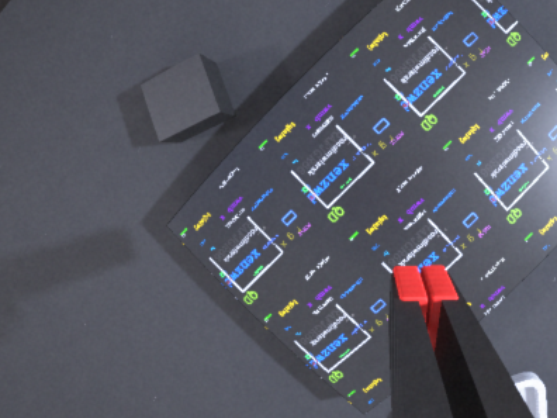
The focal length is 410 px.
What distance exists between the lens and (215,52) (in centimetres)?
26.4

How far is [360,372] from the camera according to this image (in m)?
0.240

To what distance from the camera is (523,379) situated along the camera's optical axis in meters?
0.237

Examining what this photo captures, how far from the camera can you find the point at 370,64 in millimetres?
215

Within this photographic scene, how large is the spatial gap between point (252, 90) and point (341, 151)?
0.257 feet

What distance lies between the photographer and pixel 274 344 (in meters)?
0.282

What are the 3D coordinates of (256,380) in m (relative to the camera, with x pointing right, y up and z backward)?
(-0.019, -0.128, -0.289)

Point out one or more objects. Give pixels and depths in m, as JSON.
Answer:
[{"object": "box", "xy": [400, 176], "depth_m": 0.220}, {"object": "block", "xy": [187, 99], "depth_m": 0.240}]

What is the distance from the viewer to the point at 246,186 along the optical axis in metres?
0.240

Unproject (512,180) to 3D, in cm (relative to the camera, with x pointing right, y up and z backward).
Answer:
(13.2, 1.6, -20.6)

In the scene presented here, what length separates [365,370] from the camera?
0.784 ft

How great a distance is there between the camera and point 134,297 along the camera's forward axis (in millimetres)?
302
